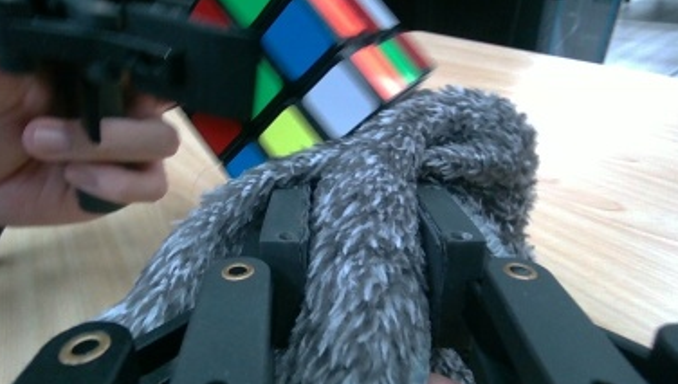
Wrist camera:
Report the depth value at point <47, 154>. Depth: 6.1 inches.
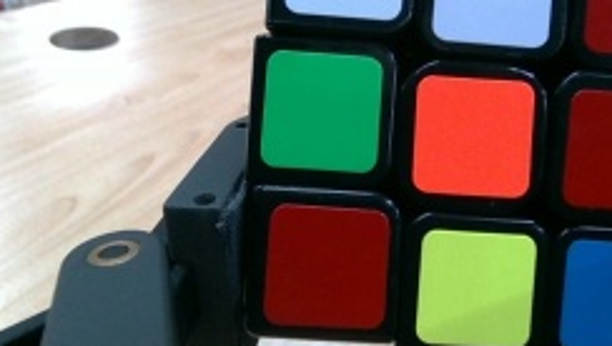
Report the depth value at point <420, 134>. Depth: 3.0 inches.
